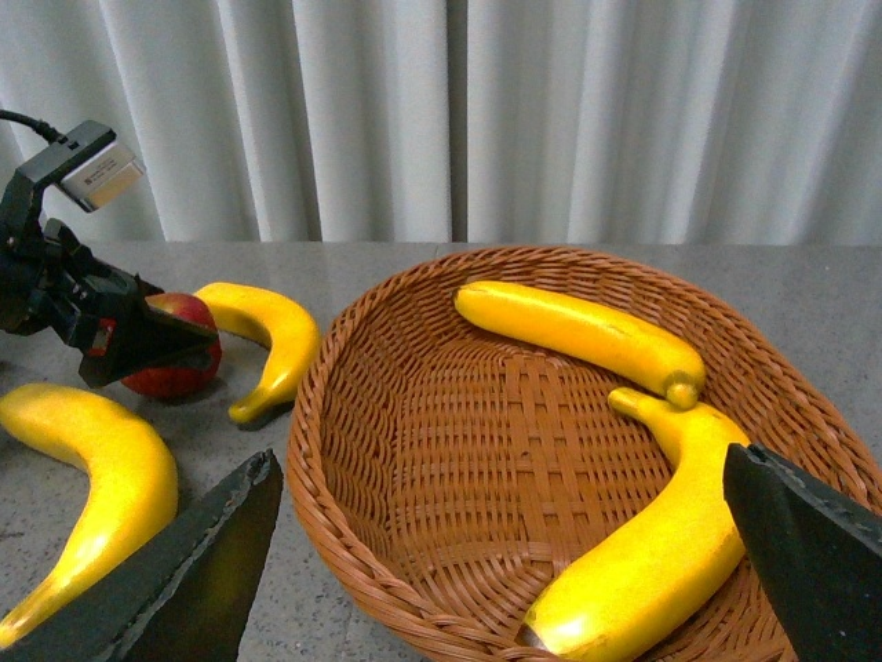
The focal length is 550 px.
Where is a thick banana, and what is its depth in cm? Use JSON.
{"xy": [611, 338], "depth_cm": 35.6}
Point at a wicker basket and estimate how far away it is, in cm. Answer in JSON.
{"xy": [460, 455], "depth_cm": 31.5}
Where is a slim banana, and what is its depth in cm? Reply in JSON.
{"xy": [636, 586], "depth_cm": 20.4}
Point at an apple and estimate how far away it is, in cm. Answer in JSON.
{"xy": [163, 382], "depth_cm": 36.4}
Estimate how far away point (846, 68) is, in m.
0.530
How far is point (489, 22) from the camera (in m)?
0.535
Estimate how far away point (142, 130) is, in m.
0.602
